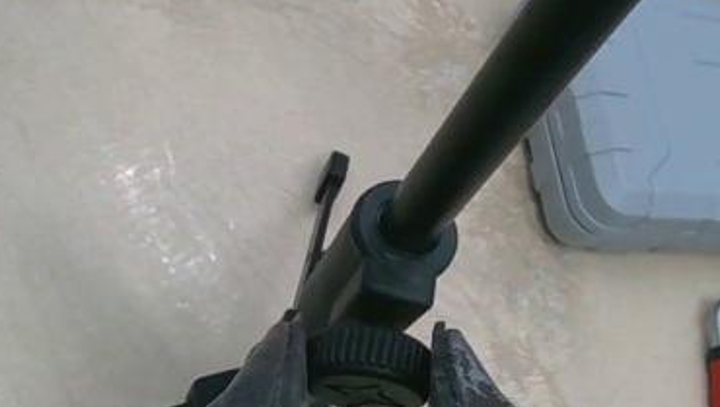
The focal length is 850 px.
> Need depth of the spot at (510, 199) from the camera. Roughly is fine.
0.36 m
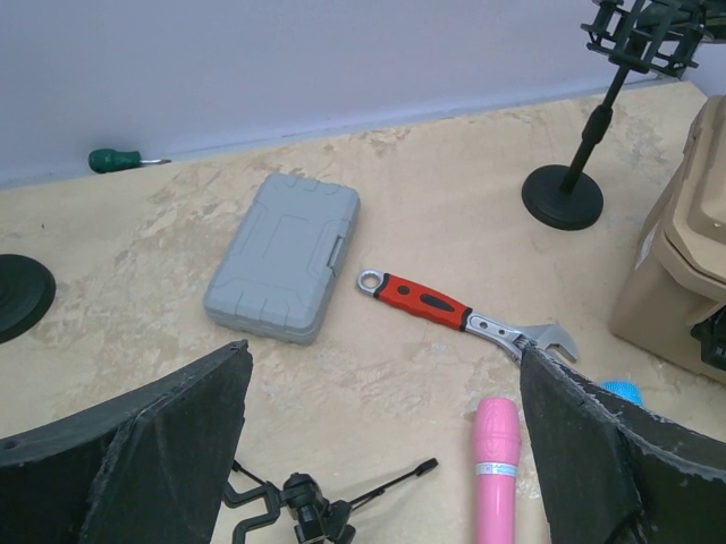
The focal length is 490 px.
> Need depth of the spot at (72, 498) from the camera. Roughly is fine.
0.07 m
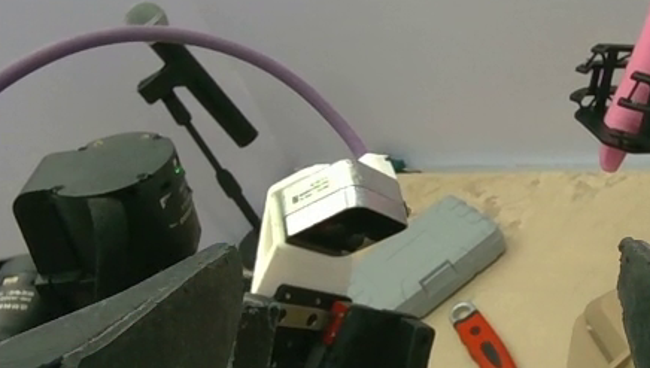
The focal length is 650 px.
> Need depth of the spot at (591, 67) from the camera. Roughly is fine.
0.46 m
